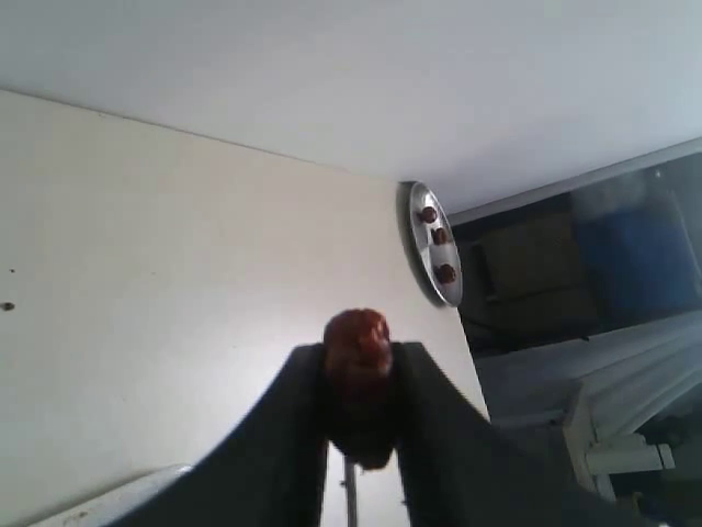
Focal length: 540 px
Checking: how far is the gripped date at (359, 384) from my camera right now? 10.0 centimeters
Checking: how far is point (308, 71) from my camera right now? 36.3 centimeters
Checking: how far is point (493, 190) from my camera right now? 120.6 centimeters
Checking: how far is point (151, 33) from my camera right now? 26.7 centimeters
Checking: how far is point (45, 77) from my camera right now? 28.1 centimeters
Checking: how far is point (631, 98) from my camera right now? 71.6 centimeters
